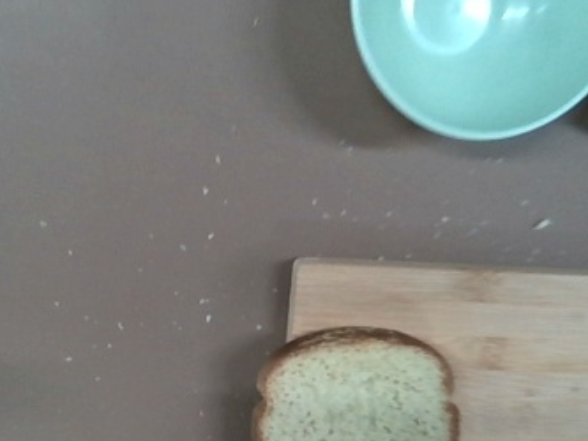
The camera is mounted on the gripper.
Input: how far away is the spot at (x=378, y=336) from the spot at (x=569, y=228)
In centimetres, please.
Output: 12.1
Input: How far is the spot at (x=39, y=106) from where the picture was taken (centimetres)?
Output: 33.9
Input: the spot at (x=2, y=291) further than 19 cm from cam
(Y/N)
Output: Y.
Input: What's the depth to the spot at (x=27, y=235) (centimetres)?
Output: 34.7
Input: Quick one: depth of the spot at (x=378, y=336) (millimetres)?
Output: 346
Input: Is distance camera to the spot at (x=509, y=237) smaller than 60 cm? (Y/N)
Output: Y.
